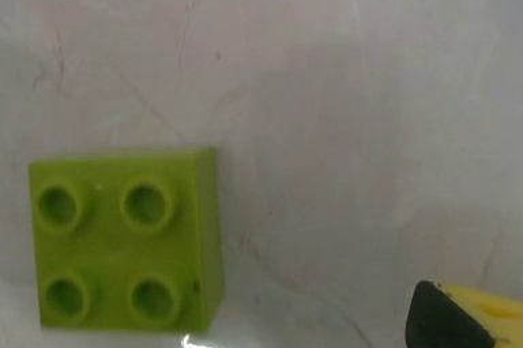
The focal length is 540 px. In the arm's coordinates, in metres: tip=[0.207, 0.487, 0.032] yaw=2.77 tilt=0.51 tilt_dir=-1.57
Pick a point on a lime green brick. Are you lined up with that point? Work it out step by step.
Lime green brick: pixel (124, 223)
Where the gripper would land: (198, 314)
Offset right in the image: about -0.012 m
Offset up in the image: about 0.016 m
Image right, in the arm's axes = (cos(yaw), sin(yaw)) = (cos(2.77), sin(2.77)) = (-0.932, 0.363)
Image up, in the arm's axes = (-sin(yaw), cos(yaw)) = (-0.363, -0.932)
Move = offset right * image right + offset up * image up = -0.012 * (-0.932, 0.363) + 0.016 * (-0.363, -0.932) = (0.005, -0.019) m
Goal = tip + move = (0.207, 0.487) + (0.005, -0.019) = (0.212, 0.468) m
Distance to move = sqrt(0.005^2 + (-0.019)^2) = 0.01965 m
Lined up (within 0.02 m)? 0.01965 < 0.02, so yes
